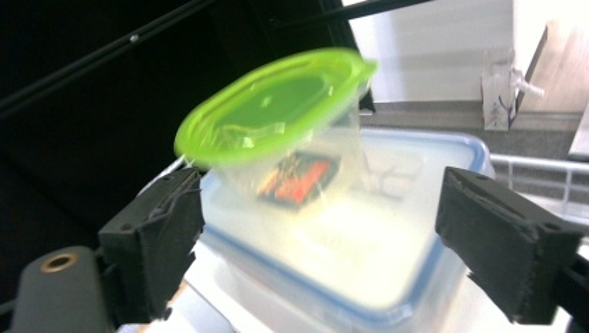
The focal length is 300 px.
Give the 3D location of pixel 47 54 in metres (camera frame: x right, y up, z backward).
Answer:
(-0.760, 0.345, -0.926)

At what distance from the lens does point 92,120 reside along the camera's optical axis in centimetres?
105.0

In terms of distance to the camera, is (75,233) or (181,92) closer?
(75,233)

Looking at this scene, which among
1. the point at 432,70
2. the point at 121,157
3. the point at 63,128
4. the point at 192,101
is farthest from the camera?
the point at 432,70

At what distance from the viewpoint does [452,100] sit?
1606mm

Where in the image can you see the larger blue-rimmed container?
(334, 243)

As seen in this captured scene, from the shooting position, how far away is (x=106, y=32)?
1.030 meters

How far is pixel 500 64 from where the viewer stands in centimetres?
132.5

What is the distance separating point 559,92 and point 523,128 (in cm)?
29.7

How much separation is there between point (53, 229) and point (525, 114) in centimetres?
201.0

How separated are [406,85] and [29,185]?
1747mm

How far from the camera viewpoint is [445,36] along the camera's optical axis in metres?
1.408

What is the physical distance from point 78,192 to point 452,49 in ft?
5.556

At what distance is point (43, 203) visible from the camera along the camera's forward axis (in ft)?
3.289

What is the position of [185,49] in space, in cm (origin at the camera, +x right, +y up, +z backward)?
(-44.7, 48.2, -123.8)

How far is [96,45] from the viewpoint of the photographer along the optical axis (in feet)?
3.332

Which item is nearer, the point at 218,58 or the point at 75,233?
the point at 75,233

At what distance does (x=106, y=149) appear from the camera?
3.619 ft
